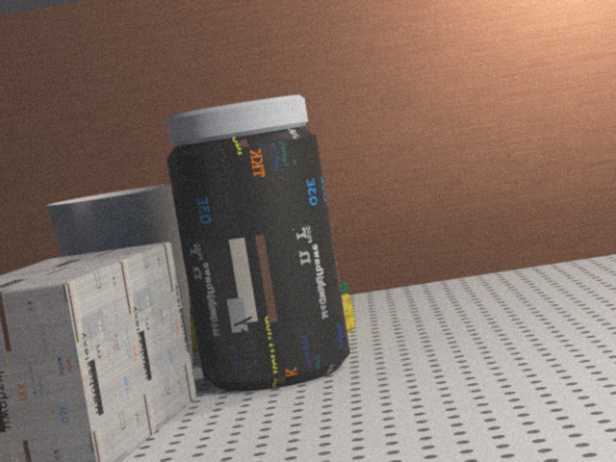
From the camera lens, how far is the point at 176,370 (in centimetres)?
56.6

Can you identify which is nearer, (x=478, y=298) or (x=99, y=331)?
(x=99, y=331)

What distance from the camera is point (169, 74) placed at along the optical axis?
3.707ft

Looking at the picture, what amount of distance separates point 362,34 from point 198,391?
586mm

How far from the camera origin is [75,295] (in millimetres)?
467

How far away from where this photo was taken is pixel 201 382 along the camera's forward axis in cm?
62.5

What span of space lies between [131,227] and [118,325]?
134 mm

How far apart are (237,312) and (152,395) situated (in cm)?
6.4

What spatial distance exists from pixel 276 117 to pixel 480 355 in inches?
5.75

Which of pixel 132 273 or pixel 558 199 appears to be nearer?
pixel 132 273

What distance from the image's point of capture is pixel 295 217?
57.6cm

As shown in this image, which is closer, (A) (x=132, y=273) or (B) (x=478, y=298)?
(A) (x=132, y=273)

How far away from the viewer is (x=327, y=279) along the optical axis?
1.934 ft

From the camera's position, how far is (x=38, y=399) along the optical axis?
0.468 meters

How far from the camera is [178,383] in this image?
56.6 centimetres

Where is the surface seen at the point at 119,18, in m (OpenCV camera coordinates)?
(-0.170, -0.192, 1.127)

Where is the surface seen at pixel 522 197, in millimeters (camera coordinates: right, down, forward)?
(194, -30, 1131)
